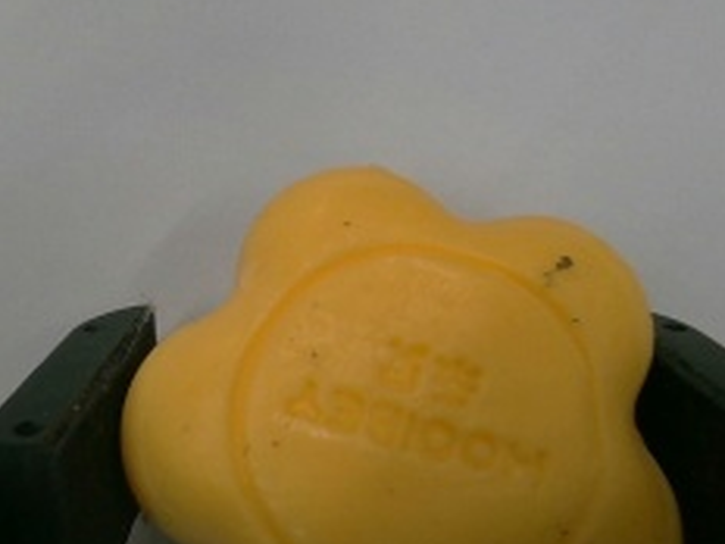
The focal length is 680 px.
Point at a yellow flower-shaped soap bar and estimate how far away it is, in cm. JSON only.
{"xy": [395, 439], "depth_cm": 7.2}
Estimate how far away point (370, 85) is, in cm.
12.1
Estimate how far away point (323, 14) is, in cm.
12.5
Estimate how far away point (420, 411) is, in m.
0.073
